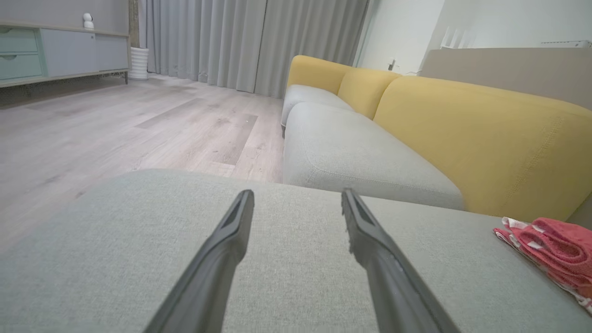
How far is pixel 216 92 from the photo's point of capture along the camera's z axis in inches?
121.18

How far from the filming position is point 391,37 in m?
2.32

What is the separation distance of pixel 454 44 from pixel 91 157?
2.35 metres

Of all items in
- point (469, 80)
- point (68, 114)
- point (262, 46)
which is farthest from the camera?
point (262, 46)

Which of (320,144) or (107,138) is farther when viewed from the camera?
(107,138)

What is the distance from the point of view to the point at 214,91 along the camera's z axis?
310.9cm

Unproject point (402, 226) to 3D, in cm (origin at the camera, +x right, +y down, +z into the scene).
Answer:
(18.5, 8.7, 38.8)

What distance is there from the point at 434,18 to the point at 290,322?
220.5 centimetres

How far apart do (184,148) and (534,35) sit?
6.383 feet

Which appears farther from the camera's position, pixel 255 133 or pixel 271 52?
pixel 271 52

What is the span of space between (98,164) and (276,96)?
10.097ft

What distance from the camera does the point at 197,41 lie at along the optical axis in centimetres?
330.7

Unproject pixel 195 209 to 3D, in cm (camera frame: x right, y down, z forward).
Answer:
(-14.8, 4.9, 33.1)

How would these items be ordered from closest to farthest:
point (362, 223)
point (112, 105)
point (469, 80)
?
point (362, 223), point (469, 80), point (112, 105)

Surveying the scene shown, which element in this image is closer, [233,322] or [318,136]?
[233,322]

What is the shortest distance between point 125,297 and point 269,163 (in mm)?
1238

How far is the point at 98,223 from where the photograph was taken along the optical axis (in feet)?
0.91

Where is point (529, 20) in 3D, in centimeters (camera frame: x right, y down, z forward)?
(119.4, -79.9, 106.0)

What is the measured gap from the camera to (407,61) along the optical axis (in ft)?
6.37

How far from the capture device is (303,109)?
1380 millimetres

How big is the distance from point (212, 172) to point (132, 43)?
2763 mm

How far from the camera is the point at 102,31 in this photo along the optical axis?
1947 millimetres

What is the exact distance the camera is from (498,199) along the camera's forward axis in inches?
26.75
